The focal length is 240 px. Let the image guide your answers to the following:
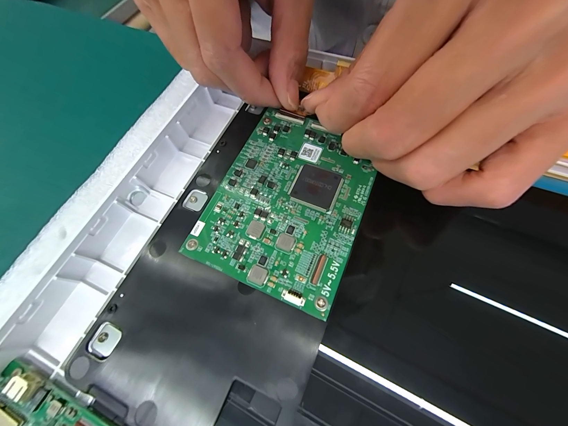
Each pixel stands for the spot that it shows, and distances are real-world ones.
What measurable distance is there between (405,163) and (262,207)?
0.063 meters

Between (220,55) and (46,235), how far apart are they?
13.0 cm

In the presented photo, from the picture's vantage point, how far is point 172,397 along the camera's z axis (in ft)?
0.289

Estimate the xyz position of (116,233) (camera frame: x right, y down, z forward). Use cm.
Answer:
(-8.7, 1.0, 12.3)

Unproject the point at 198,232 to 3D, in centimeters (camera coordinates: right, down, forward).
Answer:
(-3.9, 0.9, 11.0)

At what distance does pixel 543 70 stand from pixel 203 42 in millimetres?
120

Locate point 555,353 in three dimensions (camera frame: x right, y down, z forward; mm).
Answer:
(1224, 633, 1077)

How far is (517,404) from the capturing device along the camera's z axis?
988 mm

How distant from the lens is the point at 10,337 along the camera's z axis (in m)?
0.095

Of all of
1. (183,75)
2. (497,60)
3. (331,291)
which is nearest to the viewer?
(497,60)

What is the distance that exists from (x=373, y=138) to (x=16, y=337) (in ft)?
0.527

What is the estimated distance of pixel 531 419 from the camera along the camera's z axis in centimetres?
93.0

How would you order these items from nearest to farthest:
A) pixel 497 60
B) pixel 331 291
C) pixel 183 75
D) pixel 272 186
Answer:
pixel 497 60
pixel 331 291
pixel 272 186
pixel 183 75

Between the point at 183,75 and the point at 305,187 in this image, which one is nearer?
the point at 305,187

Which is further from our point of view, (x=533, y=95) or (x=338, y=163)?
(x=338, y=163)

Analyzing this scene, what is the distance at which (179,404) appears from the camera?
0.284 feet

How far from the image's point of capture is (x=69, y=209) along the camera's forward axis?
0.438ft

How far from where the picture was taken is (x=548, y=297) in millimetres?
1235

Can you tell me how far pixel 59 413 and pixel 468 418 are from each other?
144.0cm

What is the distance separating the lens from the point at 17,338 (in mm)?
97

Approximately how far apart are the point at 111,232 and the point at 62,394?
0.220 ft

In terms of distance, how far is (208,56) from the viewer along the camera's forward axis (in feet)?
0.347
